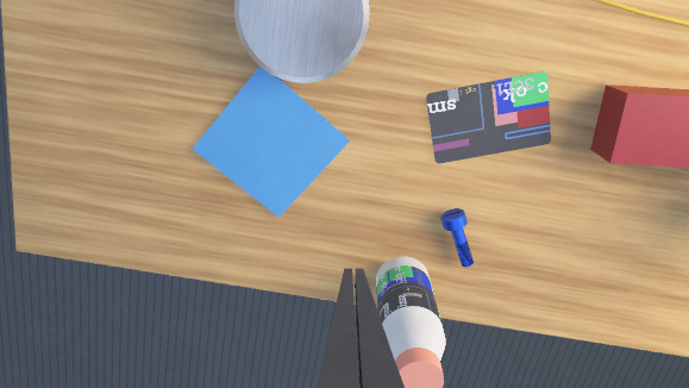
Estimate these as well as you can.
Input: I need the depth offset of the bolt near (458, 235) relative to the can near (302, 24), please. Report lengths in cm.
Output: 7.5 cm
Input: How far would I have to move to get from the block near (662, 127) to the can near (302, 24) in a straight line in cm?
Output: 24.8 cm
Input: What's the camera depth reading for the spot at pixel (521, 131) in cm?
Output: 38.2 cm
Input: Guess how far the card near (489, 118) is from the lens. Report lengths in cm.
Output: 37.9 cm
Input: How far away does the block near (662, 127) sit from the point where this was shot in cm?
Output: 34.8 cm
